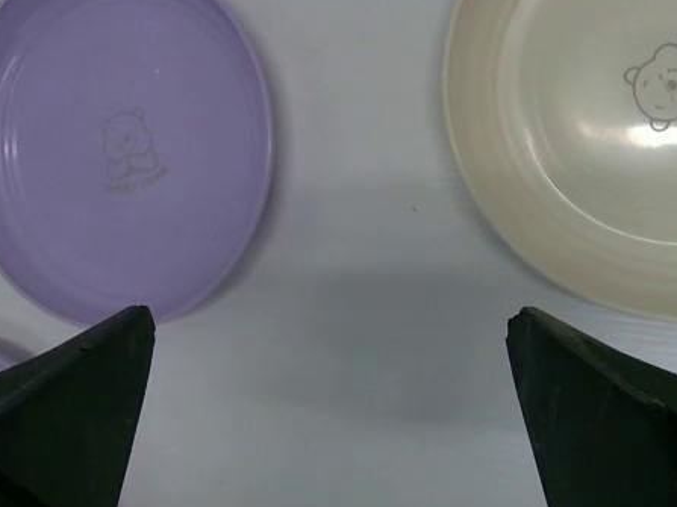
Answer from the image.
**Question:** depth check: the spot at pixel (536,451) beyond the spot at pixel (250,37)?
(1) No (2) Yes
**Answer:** 1

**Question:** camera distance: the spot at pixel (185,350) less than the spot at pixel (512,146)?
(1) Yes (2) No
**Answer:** 2

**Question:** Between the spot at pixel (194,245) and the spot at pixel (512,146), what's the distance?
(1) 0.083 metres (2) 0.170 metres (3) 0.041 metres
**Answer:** 2

